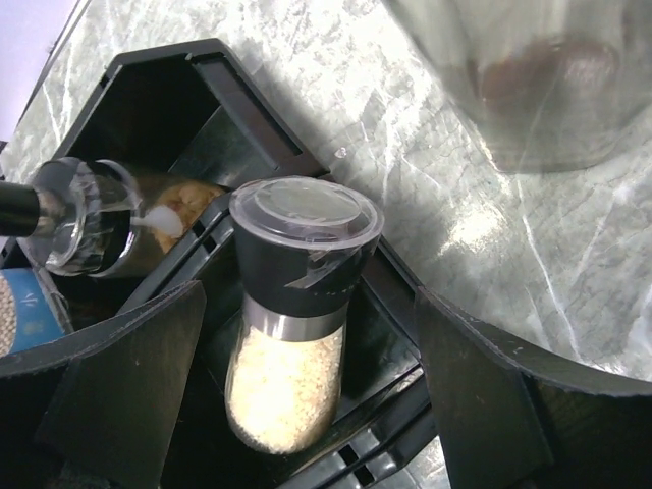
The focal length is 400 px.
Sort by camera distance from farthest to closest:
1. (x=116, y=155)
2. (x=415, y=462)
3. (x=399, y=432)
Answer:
(x=116, y=155) > (x=415, y=462) > (x=399, y=432)

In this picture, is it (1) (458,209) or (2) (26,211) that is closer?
(2) (26,211)

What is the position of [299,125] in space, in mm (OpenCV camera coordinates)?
(-17, -79, 258)

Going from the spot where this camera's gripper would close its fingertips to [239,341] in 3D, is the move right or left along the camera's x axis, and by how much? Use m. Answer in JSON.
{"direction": "left", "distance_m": 0.035}

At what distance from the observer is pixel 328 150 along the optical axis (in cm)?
24.9

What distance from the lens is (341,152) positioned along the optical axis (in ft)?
0.803

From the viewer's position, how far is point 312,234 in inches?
5.71

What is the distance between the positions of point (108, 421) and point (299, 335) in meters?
0.092

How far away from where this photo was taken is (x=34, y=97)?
413mm

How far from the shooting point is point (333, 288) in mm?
155

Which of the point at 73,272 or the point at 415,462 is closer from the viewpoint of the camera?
the point at 73,272

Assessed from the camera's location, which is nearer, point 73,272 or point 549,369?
point 549,369

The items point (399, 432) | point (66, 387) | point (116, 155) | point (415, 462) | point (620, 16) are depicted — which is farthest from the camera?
point (116, 155)

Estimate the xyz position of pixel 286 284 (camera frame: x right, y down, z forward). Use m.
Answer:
(-0.014, 0.014, 0.151)

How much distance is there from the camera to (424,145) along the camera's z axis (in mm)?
221

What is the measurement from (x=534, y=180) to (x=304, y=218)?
0.123 metres

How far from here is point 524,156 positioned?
19.8 centimetres

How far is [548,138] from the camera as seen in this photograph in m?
0.193

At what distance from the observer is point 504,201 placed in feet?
0.667

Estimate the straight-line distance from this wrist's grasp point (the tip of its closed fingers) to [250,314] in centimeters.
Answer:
3.8

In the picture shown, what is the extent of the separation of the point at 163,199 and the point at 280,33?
13.7 cm

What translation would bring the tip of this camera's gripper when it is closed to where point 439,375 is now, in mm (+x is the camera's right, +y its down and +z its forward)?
(40, 20, -33)

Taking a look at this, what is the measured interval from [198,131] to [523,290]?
240 mm

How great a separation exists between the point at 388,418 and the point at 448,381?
60 mm

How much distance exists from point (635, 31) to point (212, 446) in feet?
1.029

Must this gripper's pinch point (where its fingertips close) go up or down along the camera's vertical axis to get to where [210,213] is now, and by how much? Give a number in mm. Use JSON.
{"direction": "up", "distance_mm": 34}

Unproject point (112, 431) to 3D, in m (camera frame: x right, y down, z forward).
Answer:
(-0.047, 0.041, 0.087)
